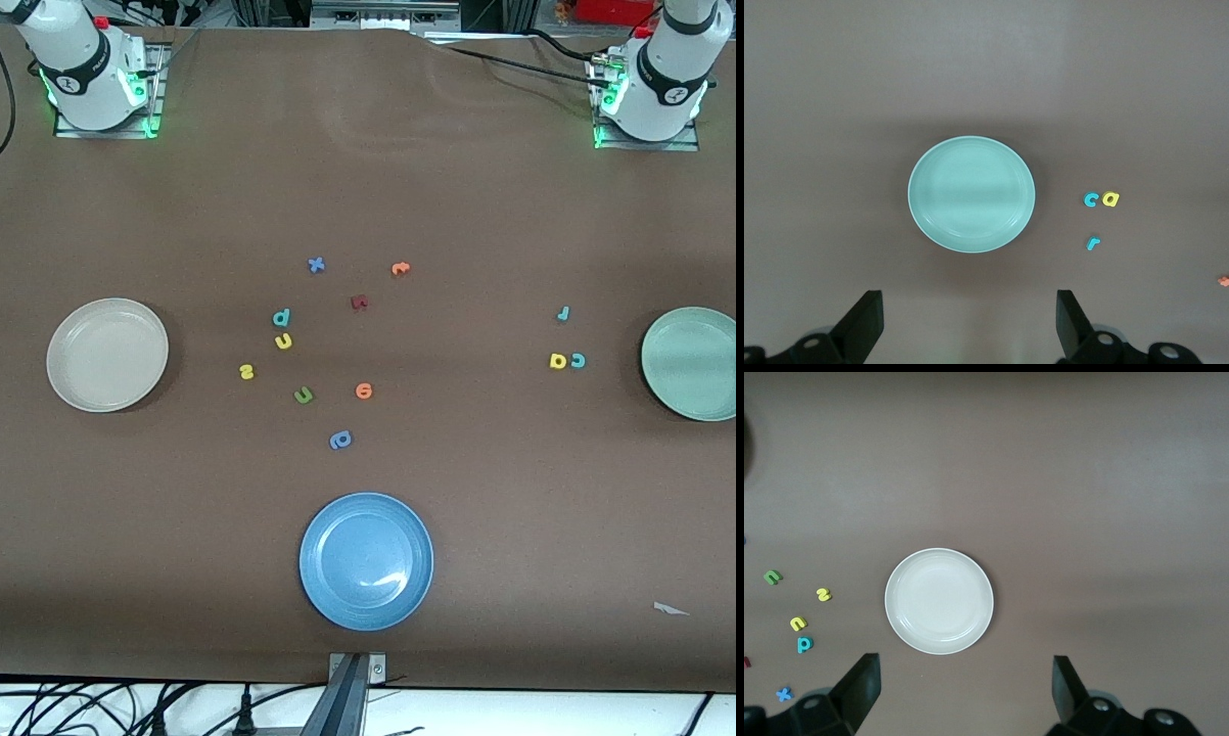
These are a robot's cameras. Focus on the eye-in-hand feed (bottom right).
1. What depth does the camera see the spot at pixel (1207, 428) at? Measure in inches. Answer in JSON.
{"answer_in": 20.2}
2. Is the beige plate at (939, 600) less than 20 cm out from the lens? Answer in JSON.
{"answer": false}
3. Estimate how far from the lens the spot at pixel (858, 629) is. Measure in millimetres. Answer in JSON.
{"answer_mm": 569}
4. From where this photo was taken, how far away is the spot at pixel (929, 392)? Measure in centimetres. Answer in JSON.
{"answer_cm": 51.9}
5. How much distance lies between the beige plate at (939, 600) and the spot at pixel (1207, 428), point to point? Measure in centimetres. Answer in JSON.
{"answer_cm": 57.1}
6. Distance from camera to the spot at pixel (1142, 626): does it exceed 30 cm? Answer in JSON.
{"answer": true}
